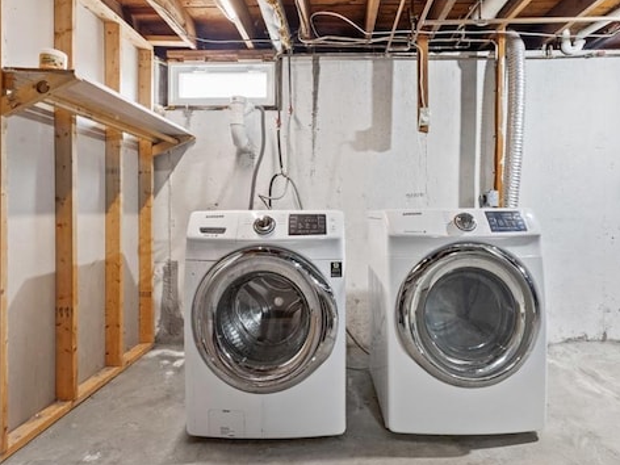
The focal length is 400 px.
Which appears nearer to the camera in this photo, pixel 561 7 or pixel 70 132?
pixel 70 132

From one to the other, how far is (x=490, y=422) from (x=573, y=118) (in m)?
2.35

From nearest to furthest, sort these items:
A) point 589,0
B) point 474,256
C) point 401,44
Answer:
1. point 474,256
2. point 589,0
3. point 401,44

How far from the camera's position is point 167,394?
2322 mm

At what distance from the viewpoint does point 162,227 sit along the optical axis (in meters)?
3.09

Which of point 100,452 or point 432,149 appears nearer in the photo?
point 100,452

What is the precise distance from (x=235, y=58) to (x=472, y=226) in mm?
2239

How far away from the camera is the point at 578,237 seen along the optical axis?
3015mm

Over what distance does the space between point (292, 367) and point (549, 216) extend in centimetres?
235

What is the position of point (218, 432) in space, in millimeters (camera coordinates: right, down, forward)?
(-402, 878, 1817)

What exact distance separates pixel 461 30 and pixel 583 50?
1.03 metres

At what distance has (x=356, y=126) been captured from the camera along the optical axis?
302 centimetres

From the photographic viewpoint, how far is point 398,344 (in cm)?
183

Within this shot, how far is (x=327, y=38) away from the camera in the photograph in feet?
9.13

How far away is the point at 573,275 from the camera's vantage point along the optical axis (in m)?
3.02

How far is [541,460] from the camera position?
5.68 feet

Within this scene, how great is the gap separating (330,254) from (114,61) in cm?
191

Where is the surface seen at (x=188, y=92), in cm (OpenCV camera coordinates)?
(-94, -108, 307)

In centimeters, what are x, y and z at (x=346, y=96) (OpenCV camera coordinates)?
(28, -104, 301)

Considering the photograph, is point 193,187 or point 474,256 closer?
point 474,256

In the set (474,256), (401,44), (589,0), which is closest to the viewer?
(474,256)

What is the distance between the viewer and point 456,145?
3018 mm

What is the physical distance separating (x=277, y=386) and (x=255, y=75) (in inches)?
90.0
